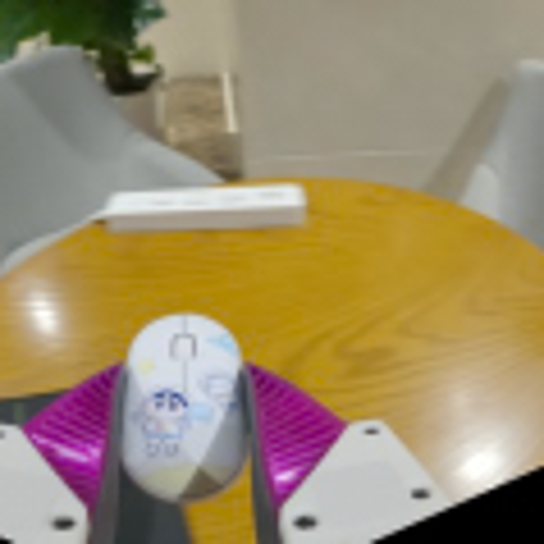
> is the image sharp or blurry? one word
Blurry
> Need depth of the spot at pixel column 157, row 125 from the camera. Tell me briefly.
Depth: 1720 millimeters.
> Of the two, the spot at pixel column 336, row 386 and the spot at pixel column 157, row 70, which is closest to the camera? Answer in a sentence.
I'd say the spot at pixel column 336, row 386.
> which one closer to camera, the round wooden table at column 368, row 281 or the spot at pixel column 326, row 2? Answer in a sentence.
The round wooden table at column 368, row 281 sits closer.
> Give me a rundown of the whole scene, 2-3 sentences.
A gripper with magenta and white parts is positioned around a white mouse decorated with a cartoon character, above a round wooden table. A long white block that looks like a power strip lies near the table's far edge. Behind it are grey chairs, a potted green plant and a pale, plain background.
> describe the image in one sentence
A gripper with magenta ribbed fingers is around a white computer mouse with cartoon prints, over a round wooden table.
